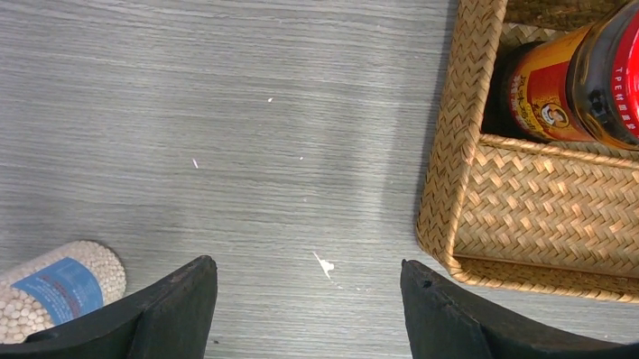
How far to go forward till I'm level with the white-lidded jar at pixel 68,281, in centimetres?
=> 3.6 centimetres
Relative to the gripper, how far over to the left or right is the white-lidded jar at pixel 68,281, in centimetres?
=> 14.3 centimetres to the left
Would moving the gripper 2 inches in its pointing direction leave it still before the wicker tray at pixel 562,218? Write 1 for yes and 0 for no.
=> 1
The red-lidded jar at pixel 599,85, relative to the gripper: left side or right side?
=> right
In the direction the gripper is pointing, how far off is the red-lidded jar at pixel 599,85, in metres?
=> 0.059 metres
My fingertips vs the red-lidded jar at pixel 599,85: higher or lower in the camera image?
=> lower
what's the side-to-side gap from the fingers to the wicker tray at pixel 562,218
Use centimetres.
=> 19.0 centimetres to the right
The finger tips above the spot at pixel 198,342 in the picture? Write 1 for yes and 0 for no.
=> 1
